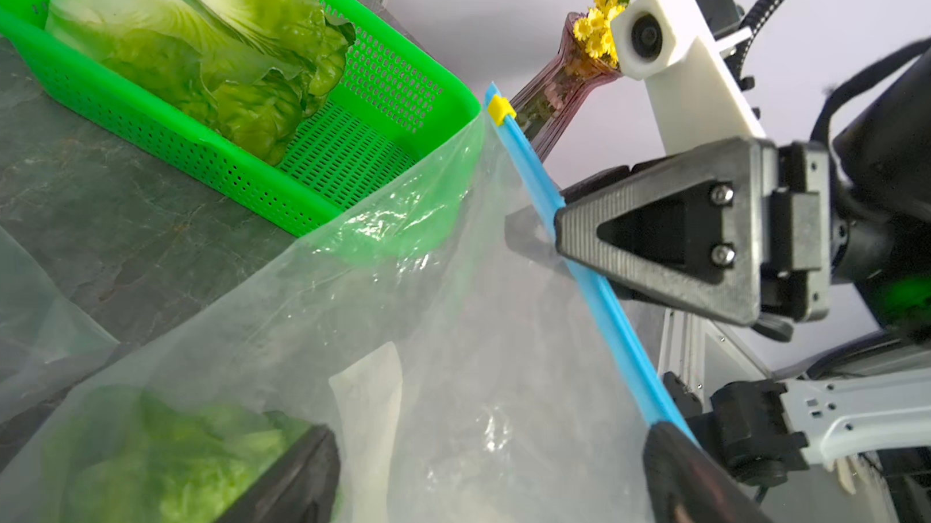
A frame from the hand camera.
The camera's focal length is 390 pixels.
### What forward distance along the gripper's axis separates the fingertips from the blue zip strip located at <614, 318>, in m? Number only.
0.040

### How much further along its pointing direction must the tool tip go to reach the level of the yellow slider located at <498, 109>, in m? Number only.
0.119

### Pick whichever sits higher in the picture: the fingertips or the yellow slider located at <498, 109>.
The yellow slider located at <498, 109>

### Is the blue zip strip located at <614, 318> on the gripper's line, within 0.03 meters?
No

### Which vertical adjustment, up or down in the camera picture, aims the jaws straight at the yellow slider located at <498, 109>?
up

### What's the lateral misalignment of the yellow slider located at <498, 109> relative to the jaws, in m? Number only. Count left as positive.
-0.007

